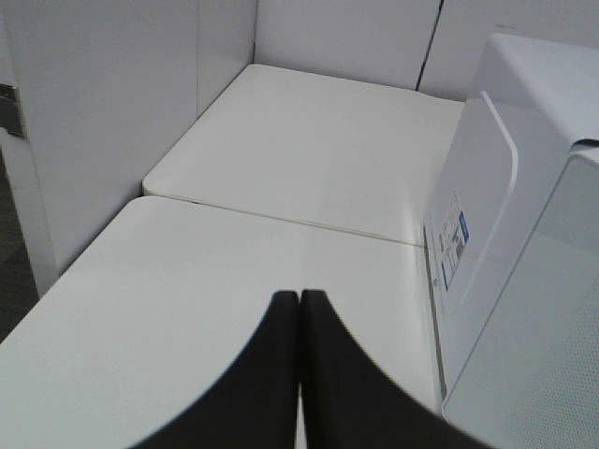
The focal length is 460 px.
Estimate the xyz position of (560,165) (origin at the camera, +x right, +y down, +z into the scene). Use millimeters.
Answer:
(146, -22, 259)

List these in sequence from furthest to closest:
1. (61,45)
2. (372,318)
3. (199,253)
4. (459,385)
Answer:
(199,253) > (372,318) > (61,45) > (459,385)

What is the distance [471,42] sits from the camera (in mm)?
948

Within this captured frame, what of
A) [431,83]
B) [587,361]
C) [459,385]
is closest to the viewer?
[587,361]

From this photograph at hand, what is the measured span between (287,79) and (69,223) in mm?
682

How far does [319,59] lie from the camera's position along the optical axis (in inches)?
41.08

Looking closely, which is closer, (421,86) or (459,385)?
(459,385)

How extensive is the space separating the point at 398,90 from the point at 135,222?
71.3 cm

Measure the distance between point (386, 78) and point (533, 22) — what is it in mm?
299

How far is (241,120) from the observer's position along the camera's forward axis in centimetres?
85.6

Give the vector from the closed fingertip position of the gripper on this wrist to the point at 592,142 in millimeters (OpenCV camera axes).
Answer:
(160, -65, 132)

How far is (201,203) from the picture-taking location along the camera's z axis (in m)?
0.62

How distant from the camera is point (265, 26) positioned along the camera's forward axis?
1032 millimetres

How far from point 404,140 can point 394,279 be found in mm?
383

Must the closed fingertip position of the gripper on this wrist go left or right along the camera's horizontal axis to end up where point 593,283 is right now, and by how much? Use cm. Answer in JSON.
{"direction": "right", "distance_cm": 15.2}

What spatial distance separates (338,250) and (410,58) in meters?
0.60

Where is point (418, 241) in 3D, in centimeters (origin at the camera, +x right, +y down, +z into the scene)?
(15.5, 4.8, 59.2)

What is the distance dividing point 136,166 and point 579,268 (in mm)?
522

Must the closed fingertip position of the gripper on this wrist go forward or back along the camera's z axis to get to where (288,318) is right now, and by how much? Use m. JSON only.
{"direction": "back", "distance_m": 0.021}

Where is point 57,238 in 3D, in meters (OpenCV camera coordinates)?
(-0.243, 0.034, 0.472)

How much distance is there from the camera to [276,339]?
91 millimetres

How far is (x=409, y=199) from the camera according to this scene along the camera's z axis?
0.68 meters

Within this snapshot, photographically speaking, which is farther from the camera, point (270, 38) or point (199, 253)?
point (270, 38)

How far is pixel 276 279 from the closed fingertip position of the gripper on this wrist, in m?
0.39

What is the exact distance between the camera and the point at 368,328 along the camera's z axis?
18.14 inches

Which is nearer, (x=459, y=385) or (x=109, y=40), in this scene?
(x=459, y=385)

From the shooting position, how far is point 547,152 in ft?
0.91
